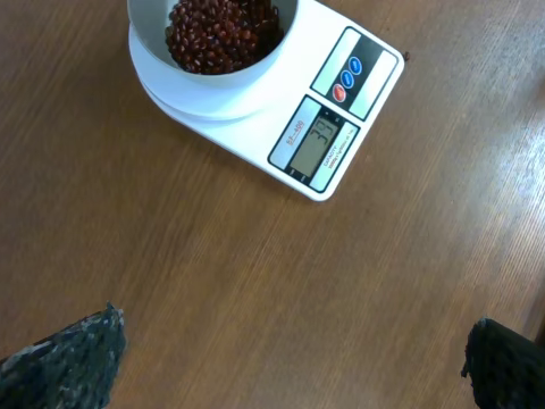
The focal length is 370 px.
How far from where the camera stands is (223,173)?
33.3 cm

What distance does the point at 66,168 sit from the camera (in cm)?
34.3

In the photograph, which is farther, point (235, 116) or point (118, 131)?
point (118, 131)

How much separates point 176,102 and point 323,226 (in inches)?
6.23

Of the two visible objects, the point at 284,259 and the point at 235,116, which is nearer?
the point at 235,116

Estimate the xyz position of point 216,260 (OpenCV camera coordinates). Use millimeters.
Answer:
(-48, 49, 325)

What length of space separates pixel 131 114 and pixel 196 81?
10.3 cm

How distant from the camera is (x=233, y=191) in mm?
331

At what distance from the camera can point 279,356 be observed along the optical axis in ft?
1.02

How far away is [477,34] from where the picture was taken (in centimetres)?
33.4

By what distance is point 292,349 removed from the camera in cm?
31.2

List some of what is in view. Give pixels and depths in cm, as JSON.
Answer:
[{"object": "scale", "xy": [312, 102], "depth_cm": 31.4}]

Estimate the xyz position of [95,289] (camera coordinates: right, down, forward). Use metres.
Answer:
(-0.151, 0.073, 0.328)

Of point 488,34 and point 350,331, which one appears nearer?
point 350,331

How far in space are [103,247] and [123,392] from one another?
123 mm

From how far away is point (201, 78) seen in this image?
0.26m

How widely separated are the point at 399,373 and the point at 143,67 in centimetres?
32.6

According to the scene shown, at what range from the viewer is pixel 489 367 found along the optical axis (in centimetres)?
8.5
